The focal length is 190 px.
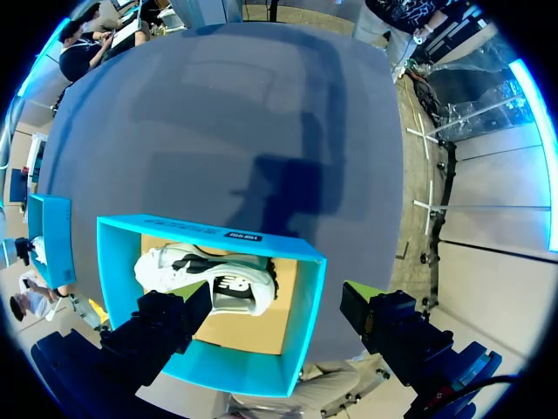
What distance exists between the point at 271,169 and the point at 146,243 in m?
0.324

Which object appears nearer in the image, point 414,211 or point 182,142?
point 182,142

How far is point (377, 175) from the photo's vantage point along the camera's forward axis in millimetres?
365

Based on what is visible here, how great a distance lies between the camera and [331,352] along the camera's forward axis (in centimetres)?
36.5

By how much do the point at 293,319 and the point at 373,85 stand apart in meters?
0.599

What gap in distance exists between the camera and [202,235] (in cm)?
23.8

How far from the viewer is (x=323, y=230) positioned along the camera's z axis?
0.359 meters

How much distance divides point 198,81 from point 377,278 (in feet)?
2.119

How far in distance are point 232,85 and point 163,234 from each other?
1.168ft

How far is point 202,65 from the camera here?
1.119 feet

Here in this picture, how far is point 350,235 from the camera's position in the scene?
1.188 feet

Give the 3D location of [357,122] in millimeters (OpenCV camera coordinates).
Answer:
(183, -210, 362)

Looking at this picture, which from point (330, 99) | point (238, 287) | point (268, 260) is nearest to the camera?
point (238, 287)

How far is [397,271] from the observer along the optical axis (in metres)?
1.173

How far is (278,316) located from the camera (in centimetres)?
35.1

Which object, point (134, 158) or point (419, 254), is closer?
point (134, 158)

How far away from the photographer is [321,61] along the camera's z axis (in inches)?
14.02

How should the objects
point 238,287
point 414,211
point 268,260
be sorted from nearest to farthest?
point 238,287, point 268,260, point 414,211

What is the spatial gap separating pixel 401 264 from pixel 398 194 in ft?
3.773

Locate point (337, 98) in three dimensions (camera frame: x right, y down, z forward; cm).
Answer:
(14.2, -27.3, 35.9)

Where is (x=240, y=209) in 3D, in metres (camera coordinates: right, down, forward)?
(-0.072, -0.009, 0.351)

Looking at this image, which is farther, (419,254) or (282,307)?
(419,254)

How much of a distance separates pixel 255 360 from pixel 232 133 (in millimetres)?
502
